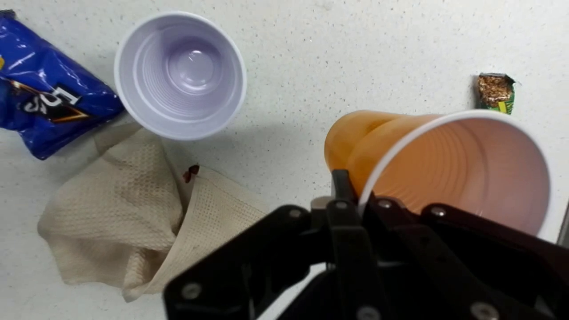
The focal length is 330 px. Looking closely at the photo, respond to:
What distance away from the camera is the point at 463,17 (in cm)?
39.1

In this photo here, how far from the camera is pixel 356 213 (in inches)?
4.83

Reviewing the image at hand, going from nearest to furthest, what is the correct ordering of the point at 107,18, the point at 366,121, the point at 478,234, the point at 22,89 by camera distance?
the point at 478,234 < the point at 366,121 < the point at 22,89 < the point at 107,18

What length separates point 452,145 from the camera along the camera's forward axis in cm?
19.2

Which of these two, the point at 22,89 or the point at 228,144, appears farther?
the point at 228,144

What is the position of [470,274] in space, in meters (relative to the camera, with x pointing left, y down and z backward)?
(-0.046, 0.028, -0.081)

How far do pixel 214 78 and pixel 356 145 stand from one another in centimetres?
22.5

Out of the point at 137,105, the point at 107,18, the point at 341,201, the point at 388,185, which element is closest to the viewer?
the point at 341,201

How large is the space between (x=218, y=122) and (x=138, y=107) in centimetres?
6.2

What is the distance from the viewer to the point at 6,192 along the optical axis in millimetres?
363

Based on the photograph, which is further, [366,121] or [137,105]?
[137,105]

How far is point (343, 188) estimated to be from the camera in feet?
0.477

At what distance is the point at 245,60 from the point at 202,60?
0.047 metres

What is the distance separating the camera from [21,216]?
37.6 centimetres

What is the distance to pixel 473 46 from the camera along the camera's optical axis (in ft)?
1.338

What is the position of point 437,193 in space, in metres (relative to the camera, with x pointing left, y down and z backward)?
(-0.096, 0.022, -0.209)

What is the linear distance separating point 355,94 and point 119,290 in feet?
1.317

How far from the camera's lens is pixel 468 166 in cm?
18.9

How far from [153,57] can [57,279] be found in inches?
12.67

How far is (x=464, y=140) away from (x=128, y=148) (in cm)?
32.0

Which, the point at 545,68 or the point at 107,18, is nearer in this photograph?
the point at 107,18

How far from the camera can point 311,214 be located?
0.423 feet

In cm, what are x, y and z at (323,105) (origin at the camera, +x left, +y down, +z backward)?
(-4.5, -6.7, -39.9)
